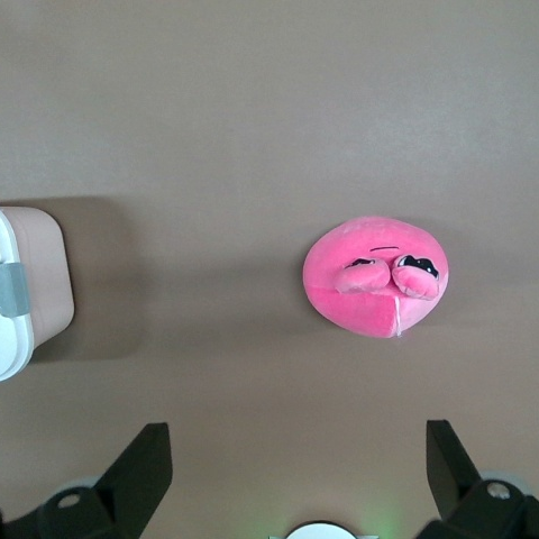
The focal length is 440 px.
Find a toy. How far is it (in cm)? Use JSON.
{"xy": [376, 272], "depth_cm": 45.3}
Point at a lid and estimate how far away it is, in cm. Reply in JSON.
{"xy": [0, 334], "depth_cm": 52.0}
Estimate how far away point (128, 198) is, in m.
0.642
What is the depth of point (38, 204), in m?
0.650
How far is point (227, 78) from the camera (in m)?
0.602
